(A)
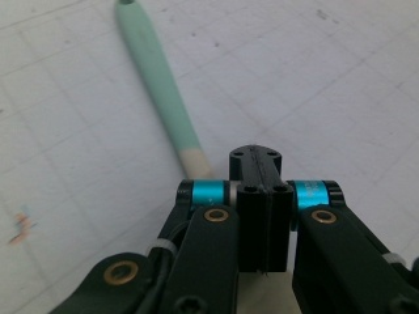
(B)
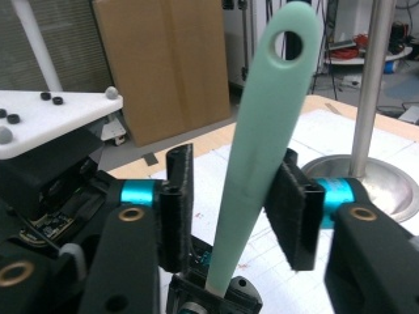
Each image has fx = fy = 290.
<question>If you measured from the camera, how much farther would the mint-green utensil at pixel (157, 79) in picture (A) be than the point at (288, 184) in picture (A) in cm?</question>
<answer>6.2 centimeters</answer>
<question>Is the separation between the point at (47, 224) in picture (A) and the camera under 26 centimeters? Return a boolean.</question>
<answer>true</answer>
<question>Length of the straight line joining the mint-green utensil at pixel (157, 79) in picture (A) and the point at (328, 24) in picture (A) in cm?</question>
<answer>11.1 centimeters</answer>
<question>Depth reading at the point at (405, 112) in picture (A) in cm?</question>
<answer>13.9 centimeters</answer>
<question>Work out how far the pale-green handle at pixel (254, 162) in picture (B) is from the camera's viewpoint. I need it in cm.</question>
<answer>9.0 centimeters</answer>
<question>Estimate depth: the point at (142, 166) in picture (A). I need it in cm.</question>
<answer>11.7 centimeters</answer>
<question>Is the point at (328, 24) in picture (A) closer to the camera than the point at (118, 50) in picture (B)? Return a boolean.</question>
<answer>true</answer>
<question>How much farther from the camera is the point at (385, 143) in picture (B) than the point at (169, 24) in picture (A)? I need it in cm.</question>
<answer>31.1 centimeters</answer>
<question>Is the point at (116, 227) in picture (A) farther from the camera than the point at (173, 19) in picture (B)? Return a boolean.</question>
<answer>false</answer>
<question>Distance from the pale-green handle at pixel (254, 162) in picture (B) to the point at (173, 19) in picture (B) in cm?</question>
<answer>173.0 centimeters</answer>
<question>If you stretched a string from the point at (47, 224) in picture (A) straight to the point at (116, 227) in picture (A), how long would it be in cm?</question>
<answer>2.4 centimeters</answer>
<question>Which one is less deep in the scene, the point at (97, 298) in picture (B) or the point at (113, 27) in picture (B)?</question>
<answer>the point at (97, 298) in picture (B)</answer>
